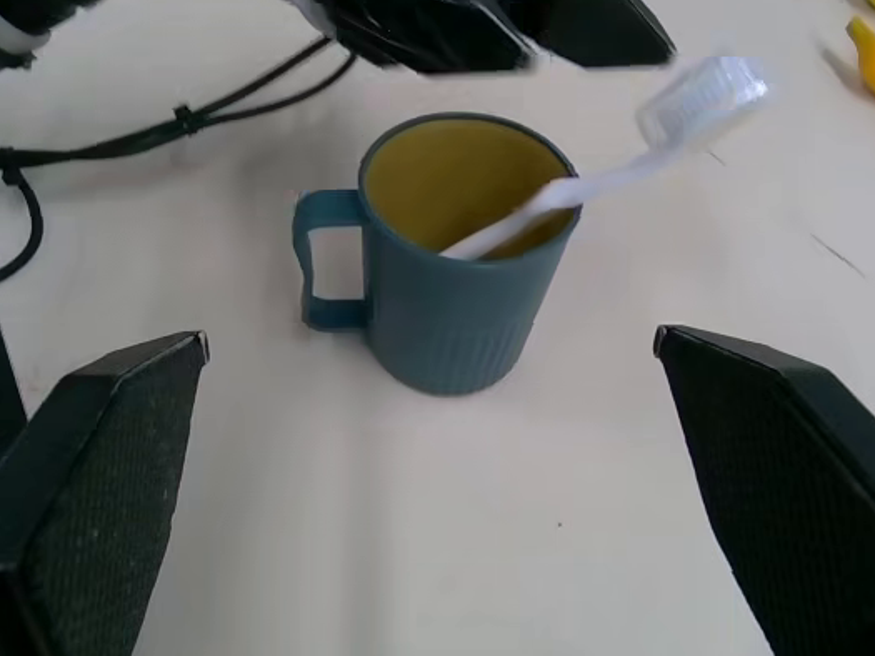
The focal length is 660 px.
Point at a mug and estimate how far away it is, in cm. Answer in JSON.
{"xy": [444, 322], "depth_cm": 23.9}
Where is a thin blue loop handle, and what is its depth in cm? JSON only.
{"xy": [322, 208], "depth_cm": 23.1}
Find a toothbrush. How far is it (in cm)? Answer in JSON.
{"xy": [737, 92], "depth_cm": 18.6}
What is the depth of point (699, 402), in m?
0.091
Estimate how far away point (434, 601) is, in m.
0.231
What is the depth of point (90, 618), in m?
0.063
